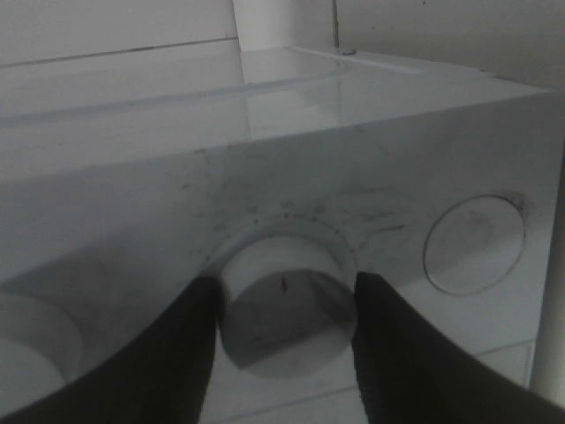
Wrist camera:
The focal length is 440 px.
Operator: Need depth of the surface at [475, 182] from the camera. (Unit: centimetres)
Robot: It's roughly 13.0 cm from the lens.
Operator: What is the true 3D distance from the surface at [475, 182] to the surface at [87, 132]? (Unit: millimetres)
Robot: It's about 121 mm.
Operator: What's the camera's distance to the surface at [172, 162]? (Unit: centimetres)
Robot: Maybe 11.0 cm.
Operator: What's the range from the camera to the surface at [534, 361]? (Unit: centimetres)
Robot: Roughly 17.7 cm from the viewpoint.
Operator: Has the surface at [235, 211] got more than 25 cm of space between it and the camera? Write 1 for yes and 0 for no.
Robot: 0
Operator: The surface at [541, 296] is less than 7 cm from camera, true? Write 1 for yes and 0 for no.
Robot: 0
